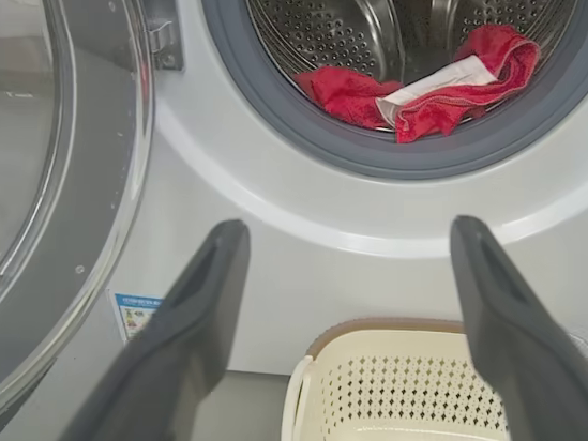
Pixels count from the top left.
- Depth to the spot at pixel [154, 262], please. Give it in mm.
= 562
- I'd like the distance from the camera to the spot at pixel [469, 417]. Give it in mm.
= 602
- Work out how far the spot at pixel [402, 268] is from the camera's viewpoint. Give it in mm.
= 514
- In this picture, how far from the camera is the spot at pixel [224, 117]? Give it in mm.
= 457
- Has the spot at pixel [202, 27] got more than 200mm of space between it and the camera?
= yes
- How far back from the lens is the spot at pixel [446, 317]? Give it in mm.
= 549
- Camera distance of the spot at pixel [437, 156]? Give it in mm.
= 455
